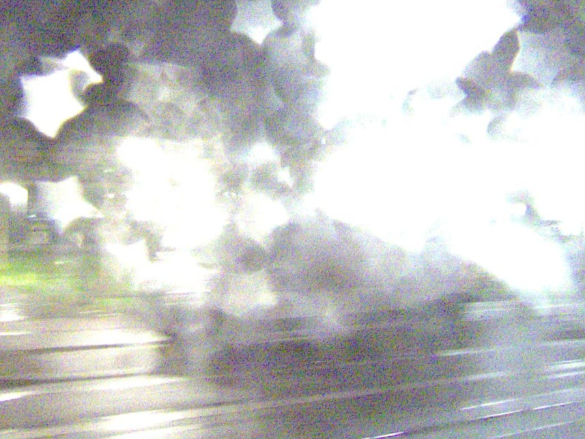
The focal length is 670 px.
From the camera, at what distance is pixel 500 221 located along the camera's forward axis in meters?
31.4

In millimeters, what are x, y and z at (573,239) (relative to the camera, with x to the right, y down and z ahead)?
(11137, 822, 29193)

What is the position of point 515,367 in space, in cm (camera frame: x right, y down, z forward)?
(276, 180, 895)

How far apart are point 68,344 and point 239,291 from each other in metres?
2.74

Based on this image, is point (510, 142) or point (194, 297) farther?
point (510, 142)

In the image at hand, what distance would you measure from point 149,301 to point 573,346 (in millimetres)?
6594

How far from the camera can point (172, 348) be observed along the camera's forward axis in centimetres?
983

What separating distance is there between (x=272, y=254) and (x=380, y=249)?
7.12ft

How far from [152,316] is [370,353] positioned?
10.7 ft

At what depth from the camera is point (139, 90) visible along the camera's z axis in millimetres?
17002

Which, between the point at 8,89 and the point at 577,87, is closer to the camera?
the point at 577,87

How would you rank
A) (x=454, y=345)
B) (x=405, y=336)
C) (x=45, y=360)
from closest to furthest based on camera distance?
(x=45, y=360)
(x=454, y=345)
(x=405, y=336)

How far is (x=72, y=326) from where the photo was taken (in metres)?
11.2

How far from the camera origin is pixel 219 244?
1185 centimetres

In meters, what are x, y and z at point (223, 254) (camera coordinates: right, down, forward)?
(-1.02, 0.48, 9.69)

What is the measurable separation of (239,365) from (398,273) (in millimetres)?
3933

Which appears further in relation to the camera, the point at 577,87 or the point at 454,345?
the point at 577,87

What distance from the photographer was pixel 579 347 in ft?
36.9

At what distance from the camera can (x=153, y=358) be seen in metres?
9.04

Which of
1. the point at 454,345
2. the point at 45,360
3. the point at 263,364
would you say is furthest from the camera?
the point at 454,345

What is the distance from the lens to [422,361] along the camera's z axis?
9.18 m

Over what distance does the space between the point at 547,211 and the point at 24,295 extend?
22392 mm

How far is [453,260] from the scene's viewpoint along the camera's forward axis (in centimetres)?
1241
